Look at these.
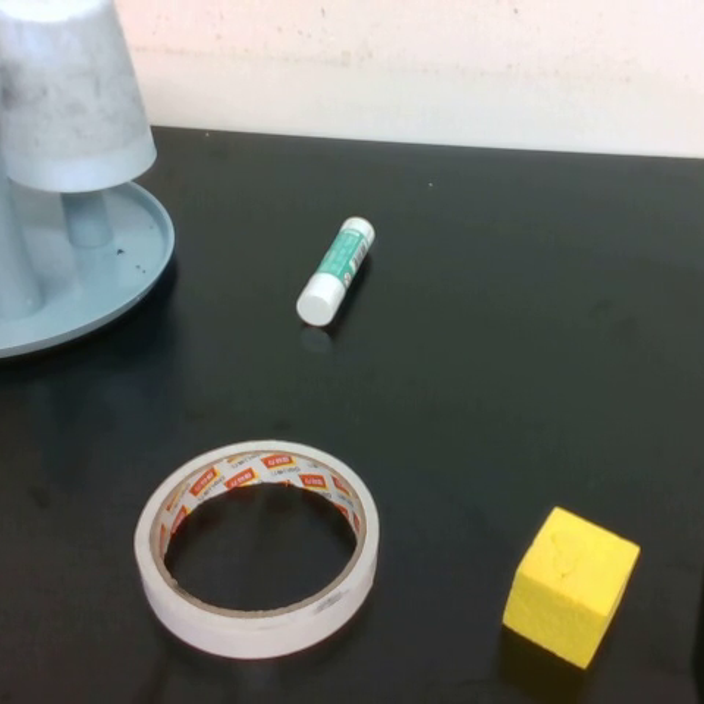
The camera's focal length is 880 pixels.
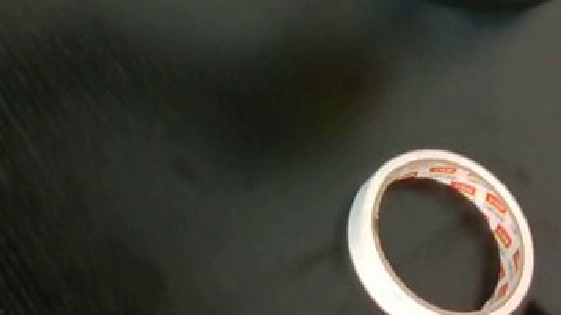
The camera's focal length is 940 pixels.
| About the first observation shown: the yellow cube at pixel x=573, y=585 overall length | 5 cm |
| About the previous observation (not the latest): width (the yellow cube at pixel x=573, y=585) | 4 cm |
